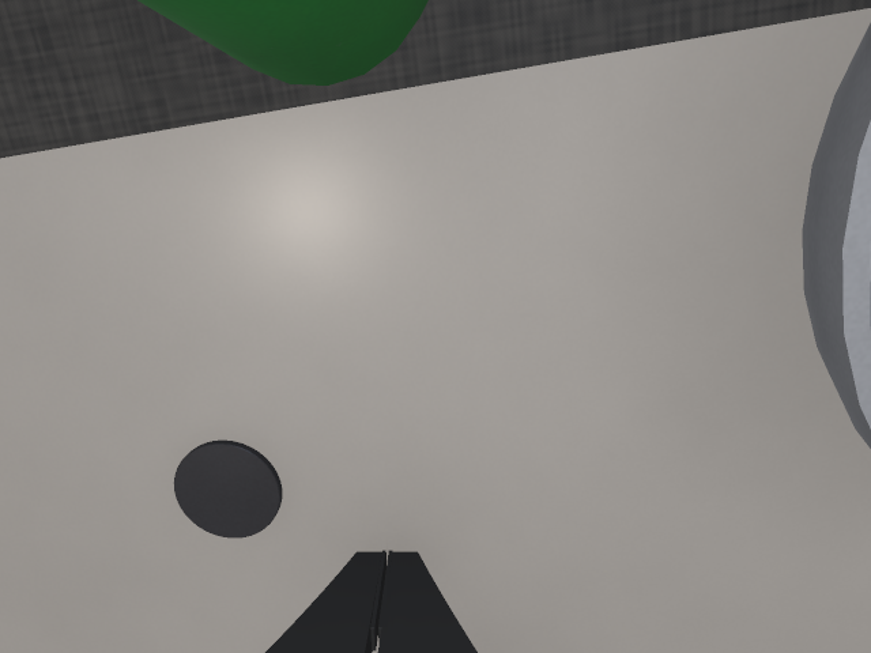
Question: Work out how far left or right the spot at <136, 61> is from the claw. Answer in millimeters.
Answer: For the spot at <136, 61>: 46 millimeters to the left.

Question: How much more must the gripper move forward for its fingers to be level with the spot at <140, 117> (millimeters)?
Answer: 6 millimeters in the pointing direction.

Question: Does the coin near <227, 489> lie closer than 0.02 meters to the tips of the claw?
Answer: no

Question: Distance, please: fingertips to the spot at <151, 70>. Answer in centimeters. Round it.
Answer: 12 centimeters in a straight line.

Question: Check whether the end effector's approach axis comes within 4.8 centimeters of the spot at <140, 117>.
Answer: no

